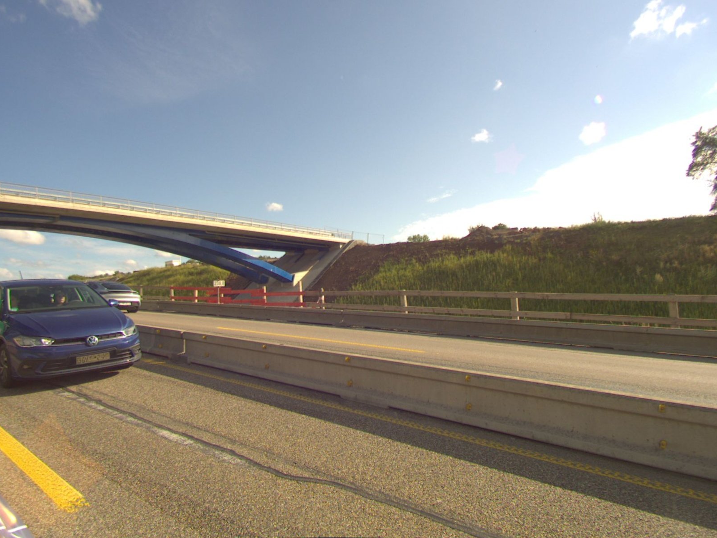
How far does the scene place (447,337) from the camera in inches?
461

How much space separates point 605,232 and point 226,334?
145 ft

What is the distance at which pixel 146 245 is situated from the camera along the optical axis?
49.7 metres

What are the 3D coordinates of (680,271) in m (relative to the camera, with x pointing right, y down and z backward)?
(25.45, 0.18, -36.80)

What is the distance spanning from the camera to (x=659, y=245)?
133 ft

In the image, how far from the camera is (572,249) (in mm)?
45323

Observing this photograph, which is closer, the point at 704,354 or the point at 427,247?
the point at 704,354

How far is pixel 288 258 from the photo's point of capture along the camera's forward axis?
72.5 metres

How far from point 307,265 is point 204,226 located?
2148 centimetres

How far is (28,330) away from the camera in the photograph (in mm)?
6319

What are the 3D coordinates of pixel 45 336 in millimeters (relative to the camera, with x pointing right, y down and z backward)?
(-4634, 968, -6401)

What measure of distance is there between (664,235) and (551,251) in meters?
9.29

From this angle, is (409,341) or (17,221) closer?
(409,341)

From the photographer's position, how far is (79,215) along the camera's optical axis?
38.1m

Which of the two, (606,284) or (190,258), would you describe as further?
(190,258)

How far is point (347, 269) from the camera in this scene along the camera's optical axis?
6023 centimetres

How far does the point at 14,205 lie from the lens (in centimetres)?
3329

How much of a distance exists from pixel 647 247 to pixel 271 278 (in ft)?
137

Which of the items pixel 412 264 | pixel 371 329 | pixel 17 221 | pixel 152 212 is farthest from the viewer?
pixel 412 264

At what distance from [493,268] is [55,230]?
144 feet

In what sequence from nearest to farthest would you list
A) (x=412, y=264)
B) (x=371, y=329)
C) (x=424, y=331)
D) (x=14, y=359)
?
(x=14, y=359), (x=424, y=331), (x=371, y=329), (x=412, y=264)

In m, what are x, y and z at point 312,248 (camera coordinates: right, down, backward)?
(-6.67, -2.84, -64.42)

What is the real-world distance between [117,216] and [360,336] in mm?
36394
